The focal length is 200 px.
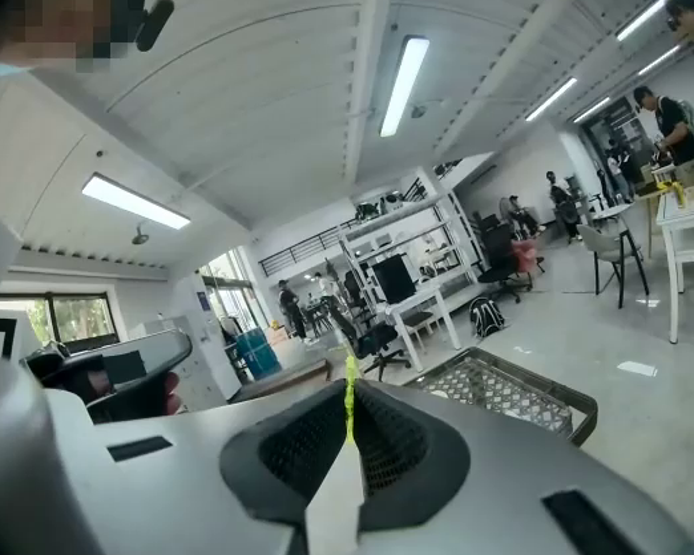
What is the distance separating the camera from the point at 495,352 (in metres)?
1.58

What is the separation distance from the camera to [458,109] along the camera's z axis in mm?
2357

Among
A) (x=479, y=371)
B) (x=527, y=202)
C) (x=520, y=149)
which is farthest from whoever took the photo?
(x=527, y=202)

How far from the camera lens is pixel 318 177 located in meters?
3.01

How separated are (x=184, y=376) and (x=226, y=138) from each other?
3019 millimetres

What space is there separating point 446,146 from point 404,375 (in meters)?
3.97

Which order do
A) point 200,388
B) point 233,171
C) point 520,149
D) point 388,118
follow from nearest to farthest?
point 388,118
point 233,171
point 200,388
point 520,149

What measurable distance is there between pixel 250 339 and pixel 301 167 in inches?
132.38

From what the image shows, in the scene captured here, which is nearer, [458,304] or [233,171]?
[233,171]

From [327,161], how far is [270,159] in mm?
878

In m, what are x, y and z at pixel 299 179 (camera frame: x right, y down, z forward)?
(-0.726, -1.497, 2.873)

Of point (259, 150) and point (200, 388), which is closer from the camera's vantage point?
point (259, 150)

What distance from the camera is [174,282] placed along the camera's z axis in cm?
328.5

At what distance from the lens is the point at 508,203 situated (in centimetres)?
379.6

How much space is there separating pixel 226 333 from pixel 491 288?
5.57 meters

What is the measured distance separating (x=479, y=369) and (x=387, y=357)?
1762mm

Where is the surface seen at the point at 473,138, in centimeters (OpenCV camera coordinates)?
(268.1, -300.5, 335.3)

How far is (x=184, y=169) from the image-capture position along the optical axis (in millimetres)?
1589

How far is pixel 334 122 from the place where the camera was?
198.9cm

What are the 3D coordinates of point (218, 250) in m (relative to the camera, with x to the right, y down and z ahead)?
(-2.315, -0.502, 3.276)

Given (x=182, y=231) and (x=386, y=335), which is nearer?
(x=386, y=335)

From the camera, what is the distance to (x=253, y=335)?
12.767ft

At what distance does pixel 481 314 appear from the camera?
1878 mm
